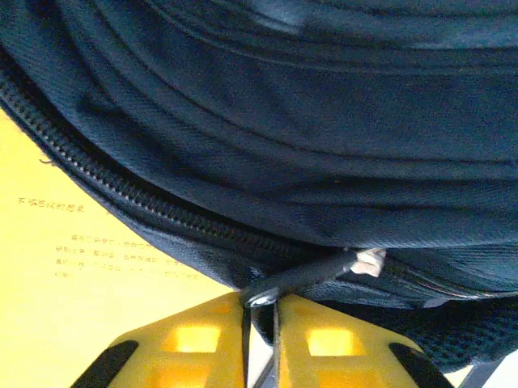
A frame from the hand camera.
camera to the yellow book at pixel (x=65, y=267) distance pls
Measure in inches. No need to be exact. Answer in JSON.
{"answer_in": 6}
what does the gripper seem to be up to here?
pulling a zipper on a bag
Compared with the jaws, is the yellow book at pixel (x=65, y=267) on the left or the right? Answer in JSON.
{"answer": "left"}
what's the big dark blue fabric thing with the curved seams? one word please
bag
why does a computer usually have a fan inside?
it blows hot air away so the parts don't overheat.
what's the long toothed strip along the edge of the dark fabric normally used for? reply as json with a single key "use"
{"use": "opening and closing the fabric item"}
